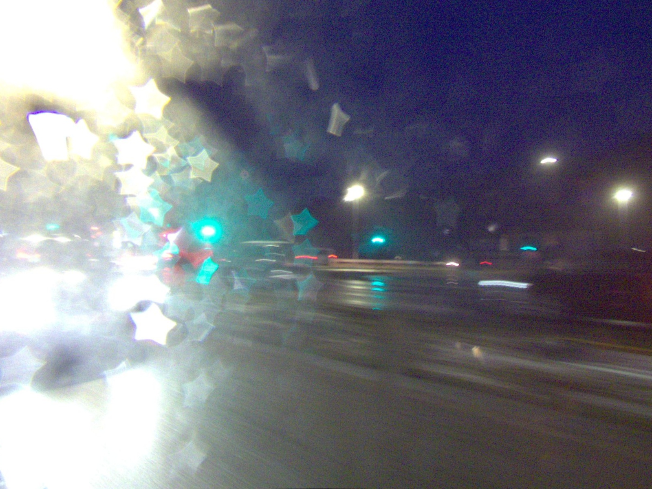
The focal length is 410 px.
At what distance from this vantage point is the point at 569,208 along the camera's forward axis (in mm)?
30352

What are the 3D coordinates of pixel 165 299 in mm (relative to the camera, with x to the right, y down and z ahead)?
(-4221, 1416, 10662)

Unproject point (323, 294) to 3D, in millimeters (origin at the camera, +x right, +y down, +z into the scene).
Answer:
(-90, 1514, 12620)

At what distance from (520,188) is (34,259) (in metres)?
31.0

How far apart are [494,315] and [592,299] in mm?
1812

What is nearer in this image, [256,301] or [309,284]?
[256,301]

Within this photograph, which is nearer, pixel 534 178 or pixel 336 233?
pixel 336 233

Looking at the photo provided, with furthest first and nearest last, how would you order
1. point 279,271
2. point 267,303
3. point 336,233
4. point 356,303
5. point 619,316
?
1. point 336,233
2. point 279,271
3. point 356,303
4. point 267,303
5. point 619,316

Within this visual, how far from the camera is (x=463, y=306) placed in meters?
9.96

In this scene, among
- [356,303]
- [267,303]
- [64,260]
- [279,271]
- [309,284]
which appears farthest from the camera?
[309,284]

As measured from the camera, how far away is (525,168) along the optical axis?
99.7 feet

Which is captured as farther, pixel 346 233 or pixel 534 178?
pixel 534 178

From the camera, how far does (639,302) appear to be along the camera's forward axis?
6751 millimetres

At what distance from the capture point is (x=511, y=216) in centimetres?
3125

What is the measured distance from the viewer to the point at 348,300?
11212 mm

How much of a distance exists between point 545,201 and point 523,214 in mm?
1685

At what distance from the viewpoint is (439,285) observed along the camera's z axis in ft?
54.3

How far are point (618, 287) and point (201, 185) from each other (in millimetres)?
25306

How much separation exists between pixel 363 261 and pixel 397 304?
4018cm

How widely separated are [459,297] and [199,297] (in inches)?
289

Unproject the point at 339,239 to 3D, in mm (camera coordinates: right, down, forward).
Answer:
(584, -194, 17475)

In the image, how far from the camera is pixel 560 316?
7.52 meters

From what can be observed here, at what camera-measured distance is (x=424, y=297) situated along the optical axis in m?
12.0
